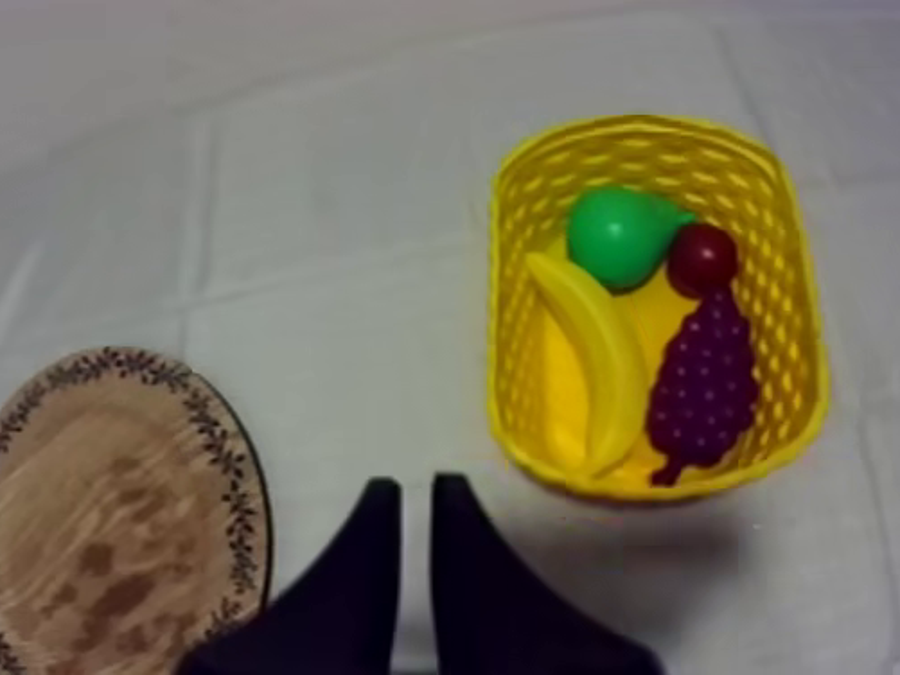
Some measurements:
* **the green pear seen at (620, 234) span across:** 0.07 meters
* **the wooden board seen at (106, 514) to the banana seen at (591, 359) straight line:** 0.37 meters
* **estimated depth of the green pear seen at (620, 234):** 0.42 meters
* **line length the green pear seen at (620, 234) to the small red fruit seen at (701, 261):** 0.06 meters
